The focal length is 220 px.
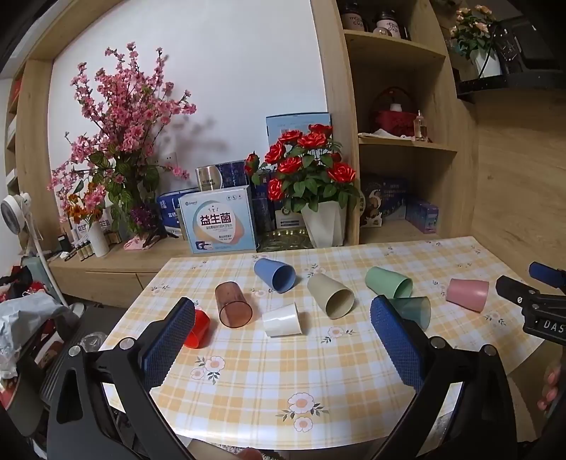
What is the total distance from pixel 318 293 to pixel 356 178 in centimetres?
36.9

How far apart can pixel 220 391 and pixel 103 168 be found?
1.051 meters

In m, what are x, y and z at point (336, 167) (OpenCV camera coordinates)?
(0.151, -0.185, 0.566)

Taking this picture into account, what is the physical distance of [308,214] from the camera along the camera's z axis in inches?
27.50

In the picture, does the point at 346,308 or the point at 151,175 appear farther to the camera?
the point at 151,175

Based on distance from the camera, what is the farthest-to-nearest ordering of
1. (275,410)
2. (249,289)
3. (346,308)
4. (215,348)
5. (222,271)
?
1. (222,271)
2. (249,289)
3. (346,308)
4. (215,348)
5. (275,410)

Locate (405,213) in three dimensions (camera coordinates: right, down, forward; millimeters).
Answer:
(596, -104, 926)

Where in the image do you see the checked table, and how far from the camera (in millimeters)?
(318, 372), 306 millimeters

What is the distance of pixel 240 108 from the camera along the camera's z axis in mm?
860

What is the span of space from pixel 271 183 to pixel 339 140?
308mm

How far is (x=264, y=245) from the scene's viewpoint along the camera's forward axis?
33.12 inches

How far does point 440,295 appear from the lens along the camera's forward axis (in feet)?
1.351

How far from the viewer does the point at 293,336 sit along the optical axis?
1.276 ft

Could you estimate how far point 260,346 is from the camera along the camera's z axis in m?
0.371

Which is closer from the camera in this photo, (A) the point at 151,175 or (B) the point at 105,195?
(B) the point at 105,195

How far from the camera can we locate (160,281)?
0.604 meters

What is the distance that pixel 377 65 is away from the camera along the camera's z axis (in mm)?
659

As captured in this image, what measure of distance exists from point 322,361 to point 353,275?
0.924 feet

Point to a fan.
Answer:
(14,215)
